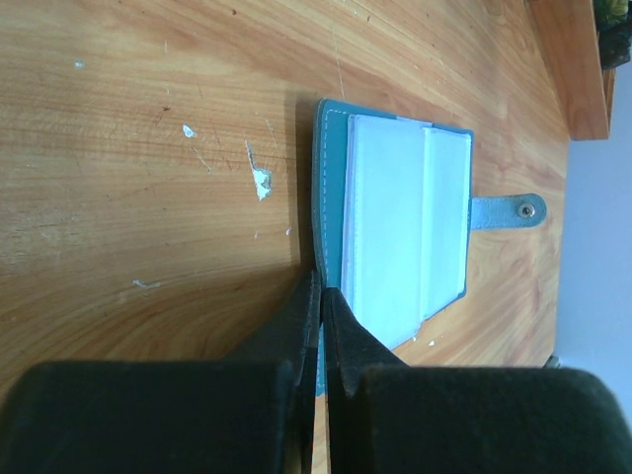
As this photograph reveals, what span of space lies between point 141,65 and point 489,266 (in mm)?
299

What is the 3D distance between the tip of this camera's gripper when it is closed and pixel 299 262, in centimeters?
1.4

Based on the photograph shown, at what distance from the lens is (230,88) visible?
12.0cm

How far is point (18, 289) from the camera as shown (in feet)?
0.272

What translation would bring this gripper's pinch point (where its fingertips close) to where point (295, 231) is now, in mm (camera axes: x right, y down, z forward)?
(-9, -22, -3)

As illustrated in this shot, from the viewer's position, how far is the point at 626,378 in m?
0.653

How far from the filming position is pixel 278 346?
0.090m

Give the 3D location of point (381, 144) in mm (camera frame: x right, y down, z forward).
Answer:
(25, -35, 163)

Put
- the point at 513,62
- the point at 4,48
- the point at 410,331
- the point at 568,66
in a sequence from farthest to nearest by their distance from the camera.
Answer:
the point at 568,66, the point at 513,62, the point at 410,331, the point at 4,48

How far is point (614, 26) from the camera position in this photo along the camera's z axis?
0.388 metres

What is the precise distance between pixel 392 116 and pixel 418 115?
53 millimetres

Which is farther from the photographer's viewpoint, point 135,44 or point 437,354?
point 437,354

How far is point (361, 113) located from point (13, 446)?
0.140 m

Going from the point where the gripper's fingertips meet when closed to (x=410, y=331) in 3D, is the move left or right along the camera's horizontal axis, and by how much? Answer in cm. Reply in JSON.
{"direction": "right", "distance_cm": 4.2}

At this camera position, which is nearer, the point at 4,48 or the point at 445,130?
the point at 4,48

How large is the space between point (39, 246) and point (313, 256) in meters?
0.088

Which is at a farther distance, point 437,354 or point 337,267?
point 437,354

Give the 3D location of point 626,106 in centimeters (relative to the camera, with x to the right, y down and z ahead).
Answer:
(46.9, -19.8, 62.9)

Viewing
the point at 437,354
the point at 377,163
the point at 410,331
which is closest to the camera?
the point at 377,163

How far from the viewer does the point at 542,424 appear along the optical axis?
3.2cm

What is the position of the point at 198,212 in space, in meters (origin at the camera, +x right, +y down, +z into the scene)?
(-0.031, -0.006, 0.115)

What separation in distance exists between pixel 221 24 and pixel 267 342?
0.280ft

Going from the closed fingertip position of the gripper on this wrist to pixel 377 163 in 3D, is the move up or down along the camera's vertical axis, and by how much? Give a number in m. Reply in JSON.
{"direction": "up", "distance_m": 0.048}

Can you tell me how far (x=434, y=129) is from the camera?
0.660 feet

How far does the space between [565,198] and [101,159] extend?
2.440 ft

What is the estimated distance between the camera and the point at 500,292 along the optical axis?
36.8cm

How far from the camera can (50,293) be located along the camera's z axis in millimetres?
87
